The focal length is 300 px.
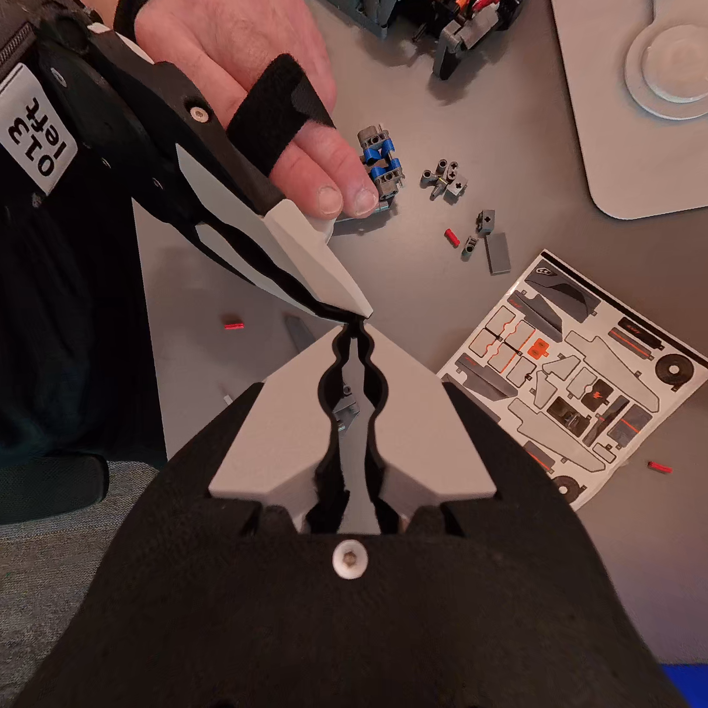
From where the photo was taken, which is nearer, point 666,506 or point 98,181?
point 666,506

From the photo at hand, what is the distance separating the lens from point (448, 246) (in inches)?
9.84

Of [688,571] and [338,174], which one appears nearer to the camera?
[338,174]

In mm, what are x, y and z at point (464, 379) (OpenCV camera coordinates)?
(89, 20, 240)

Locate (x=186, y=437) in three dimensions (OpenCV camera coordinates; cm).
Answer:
(-14.1, 7.1, 25.1)

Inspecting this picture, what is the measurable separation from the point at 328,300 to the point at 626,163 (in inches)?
11.33

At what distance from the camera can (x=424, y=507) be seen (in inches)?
2.37

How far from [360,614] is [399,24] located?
390mm

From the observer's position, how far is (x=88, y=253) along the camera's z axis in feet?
1.091

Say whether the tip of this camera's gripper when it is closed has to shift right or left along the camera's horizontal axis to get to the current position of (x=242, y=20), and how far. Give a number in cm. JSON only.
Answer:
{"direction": "left", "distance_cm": 4.5}

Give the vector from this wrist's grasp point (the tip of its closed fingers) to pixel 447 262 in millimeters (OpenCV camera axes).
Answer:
(78, -62, 97)

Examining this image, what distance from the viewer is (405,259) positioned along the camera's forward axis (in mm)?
251

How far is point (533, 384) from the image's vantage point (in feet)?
0.776

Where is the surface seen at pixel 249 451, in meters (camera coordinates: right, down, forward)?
(-0.025, 0.024, 0.072)

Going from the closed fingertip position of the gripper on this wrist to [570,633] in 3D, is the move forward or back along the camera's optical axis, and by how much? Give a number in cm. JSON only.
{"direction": "back", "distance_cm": 11.1}

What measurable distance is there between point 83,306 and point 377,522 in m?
0.364

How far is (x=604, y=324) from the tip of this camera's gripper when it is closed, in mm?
216

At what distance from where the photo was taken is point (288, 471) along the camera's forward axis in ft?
0.222

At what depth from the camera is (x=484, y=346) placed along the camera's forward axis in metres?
0.242

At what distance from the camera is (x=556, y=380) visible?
23.5 centimetres

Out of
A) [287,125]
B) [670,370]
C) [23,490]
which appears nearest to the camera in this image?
[287,125]

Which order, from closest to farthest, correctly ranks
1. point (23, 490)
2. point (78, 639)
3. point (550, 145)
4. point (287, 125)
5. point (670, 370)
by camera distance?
point (78, 639), point (287, 125), point (670, 370), point (550, 145), point (23, 490)

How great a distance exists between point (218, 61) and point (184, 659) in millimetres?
186

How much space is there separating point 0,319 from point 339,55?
36.8 centimetres

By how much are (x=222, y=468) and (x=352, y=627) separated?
41 millimetres

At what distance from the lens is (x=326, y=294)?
14.1cm
